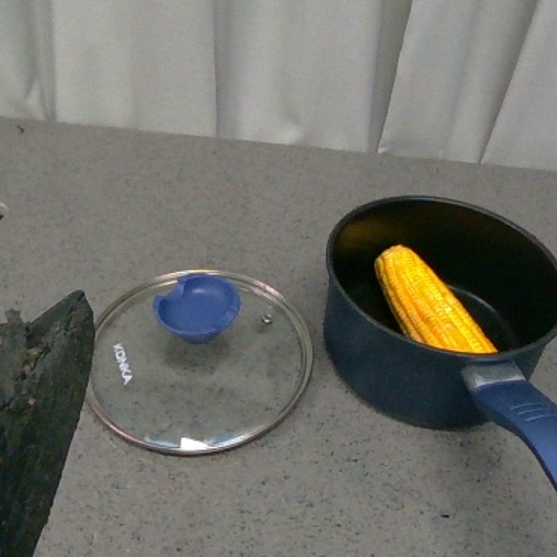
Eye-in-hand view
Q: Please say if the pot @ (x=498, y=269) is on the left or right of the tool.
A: Right.
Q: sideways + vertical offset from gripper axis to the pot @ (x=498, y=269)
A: Right: 0.16 meters, then down: 0.22 meters.
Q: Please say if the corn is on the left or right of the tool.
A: Right.
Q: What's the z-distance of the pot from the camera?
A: ~0.48 meters.
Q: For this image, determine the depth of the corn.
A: ~0.41 meters.
